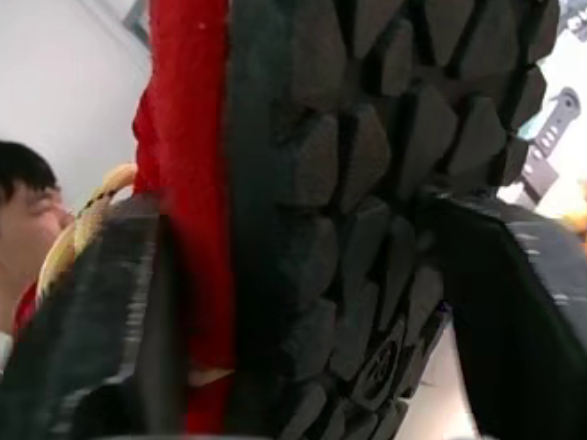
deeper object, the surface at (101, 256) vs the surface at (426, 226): the surface at (426, 226)
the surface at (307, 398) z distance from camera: 98 millimetres
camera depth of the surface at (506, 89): 125 millimetres
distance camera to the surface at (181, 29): 81 millimetres
